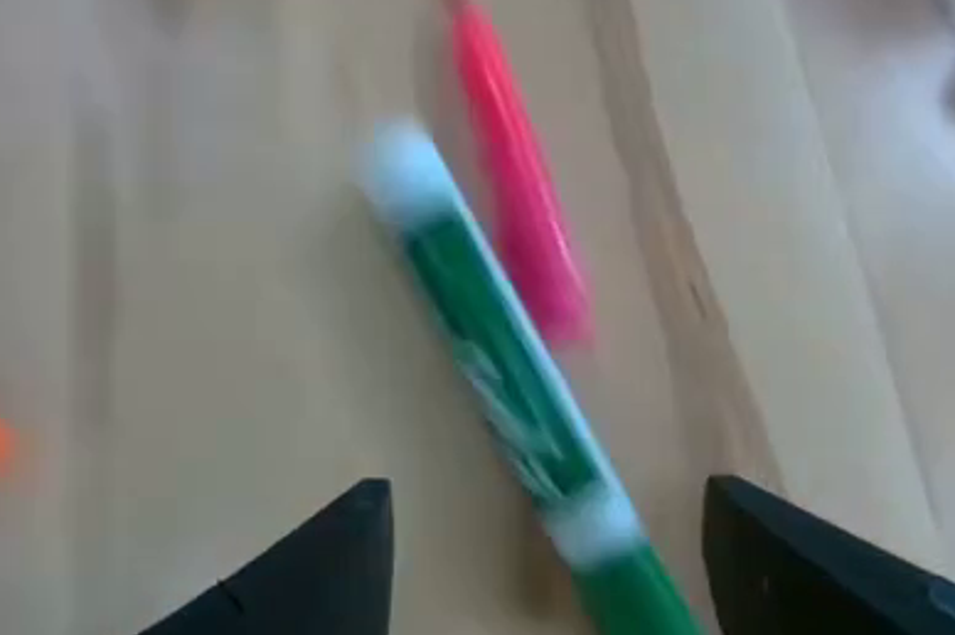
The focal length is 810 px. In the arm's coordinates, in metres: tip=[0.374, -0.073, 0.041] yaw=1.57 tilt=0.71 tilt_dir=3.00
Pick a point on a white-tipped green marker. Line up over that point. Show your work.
White-tipped green marker: pixel (530, 429)
Where the gripper would land: (507, 565)
Offset right in the image: about 0.003 m
Offset up in the image: about 0.023 m
Image right, in the arm's axes = (cos(yaw), sin(yaw)) = (cos(1.57), sin(1.57)) = (0.001, 1.000)
Image up, in the arm's axes = (-sin(yaw), cos(yaw)) = (-1.000, 0.001)
Move = offset right * image right + offset up * image up = 0.003 * (0.001, 1.000) + 0.023 * (-1.000, 0.001) = (-0.023, 0.003) m
Goal = tip + move = (0.374, -0.073) + (-0.023, 0.003) = (0.351, -0.070) m
Length of the move = sqrt((-0.023)^2 + 0.003^2) = 0.023 m
Lined up already (within 0.02 m)? 0.023 >= 0.02, so no
